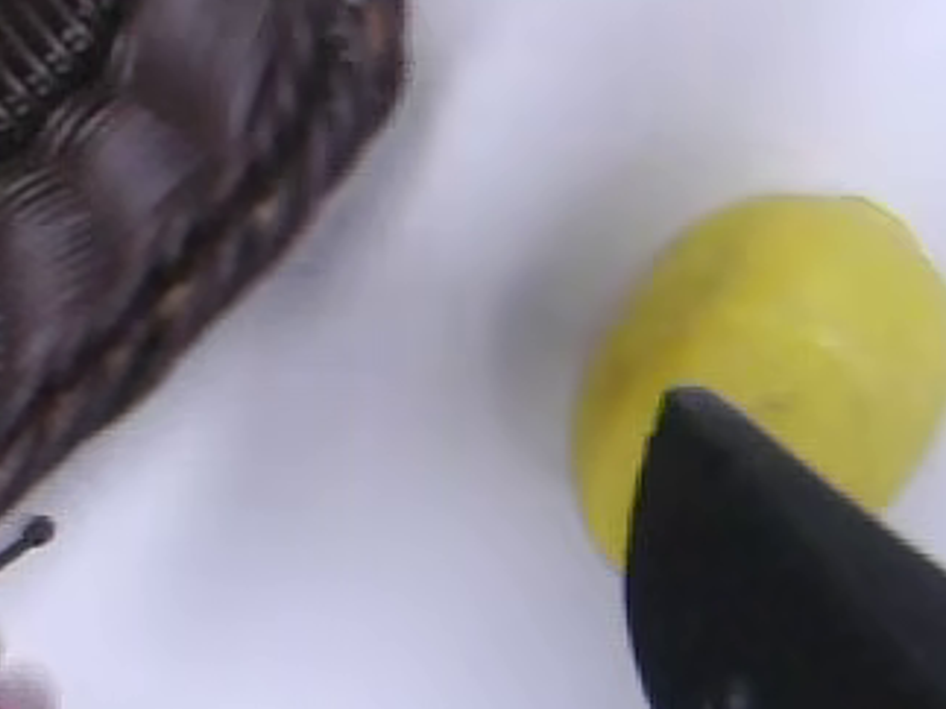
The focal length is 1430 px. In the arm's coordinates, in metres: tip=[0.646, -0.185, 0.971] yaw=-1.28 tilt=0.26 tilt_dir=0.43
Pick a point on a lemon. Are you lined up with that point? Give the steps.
Lemon: pixel (780, 338)
Spot straight below the gripper: (280, 300)
Offset right in the image ≈ 0.084 m
Offset up in the image ≈ -0.015 m
Image right, in the arm's axes = (cos(yaw), sin(yaw)) = (cos(-1.28), sin(-1.28)) = (0.287, -0.958)
Image up, in the arm's axes = (-sin(yaw), cos(yaw)) = (0.958, 0.287)
Move = offset right × image right + offset up × image up = 0.084 × (0.287, -0.958) + (-0.015) × (0.958, 0.287) = (0.010, -0.085) m
Target = tip + move = (0.646, -0.185) + (0.010, -0.085) = (0.656, -0.270) m
Distance to move = √(0.010² + (-0.085)²) = 0.086 m
Lined up (within 0.02 m)? 0.086 ≥ 0.02, so no
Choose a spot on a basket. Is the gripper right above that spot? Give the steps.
Basket: pixel (133, 10)
Spot straight below the gripper: (280, 300)
Offset right in the image ≈ -0.028 m
Offset up in the image ≈ 0.040 m
Image right, in the arm's axes = (cos(yaw), sin(yaw)) = (cos(-1.28), sin(-1.28)) = (0.287, -0.958)
Image up, in the arm's axes = (-sin(yaw), cos(yaw)) = (0.958, 0.287)
Move = offset right × image right + offset up × image up = -0.028 × (0.287, -0.958) + 0.040 × (0.958, 0.287) = (0.030, 0.038) m
Target = tip + move = (0.646, -0.185) + (0.030, 0.038) = (0.676, -0.147) m
Distance to move = √(0.030² + 0.038²) = 0.048 m
Lined up (within 0.02 m)? 0.048 ≥ 0.02, so no
